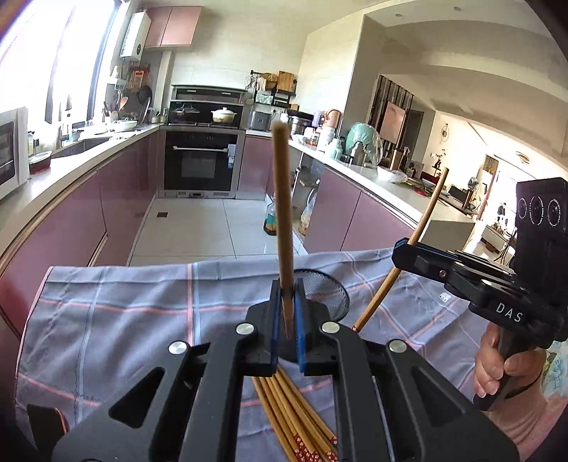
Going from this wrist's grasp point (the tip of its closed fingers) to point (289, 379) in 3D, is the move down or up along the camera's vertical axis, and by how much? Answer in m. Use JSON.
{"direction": "down", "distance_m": 0.152}

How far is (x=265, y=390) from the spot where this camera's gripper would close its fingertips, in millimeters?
175

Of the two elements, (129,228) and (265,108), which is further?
(265,108)

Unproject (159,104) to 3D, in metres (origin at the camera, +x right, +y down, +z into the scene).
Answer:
(-1.480, -1.471, 1.947)

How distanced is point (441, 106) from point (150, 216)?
5293mm

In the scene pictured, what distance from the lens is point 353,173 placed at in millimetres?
1097

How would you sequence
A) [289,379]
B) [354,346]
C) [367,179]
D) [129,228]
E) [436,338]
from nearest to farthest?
1. [354,346]
2. [289,379]
3. [436,338]
4. [367,179]
5. [129,228]

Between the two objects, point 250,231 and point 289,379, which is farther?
point 250,231

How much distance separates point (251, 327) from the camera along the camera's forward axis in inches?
3.12

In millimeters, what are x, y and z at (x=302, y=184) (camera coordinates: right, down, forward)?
(141, -375, 1789)

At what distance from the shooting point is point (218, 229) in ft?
6.11

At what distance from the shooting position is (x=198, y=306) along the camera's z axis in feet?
0.97

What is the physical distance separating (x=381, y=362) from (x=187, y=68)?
2960mm

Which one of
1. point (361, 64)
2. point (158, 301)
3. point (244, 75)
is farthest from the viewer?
point (244, 75)

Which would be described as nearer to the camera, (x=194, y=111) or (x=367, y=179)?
(x=367, y=179)

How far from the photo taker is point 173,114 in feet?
6.26

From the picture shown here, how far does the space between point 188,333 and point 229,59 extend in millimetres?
2885

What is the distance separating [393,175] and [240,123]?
6.487 feet

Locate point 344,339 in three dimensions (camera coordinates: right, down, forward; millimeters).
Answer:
(22, 40, 71)

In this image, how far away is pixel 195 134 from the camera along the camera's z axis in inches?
75.88

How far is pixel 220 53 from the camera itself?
6.325 ft

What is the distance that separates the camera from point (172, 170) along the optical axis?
6.673ft

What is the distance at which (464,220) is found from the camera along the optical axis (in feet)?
2.83

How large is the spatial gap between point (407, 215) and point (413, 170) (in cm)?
202.3

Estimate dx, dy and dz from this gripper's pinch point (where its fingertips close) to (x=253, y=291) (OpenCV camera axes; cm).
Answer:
(-5.3, 6.8, 22.0)

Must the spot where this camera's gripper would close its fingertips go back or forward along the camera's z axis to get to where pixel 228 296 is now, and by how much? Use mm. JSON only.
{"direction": "forward", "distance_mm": 197}

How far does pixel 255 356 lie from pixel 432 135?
17.428ft
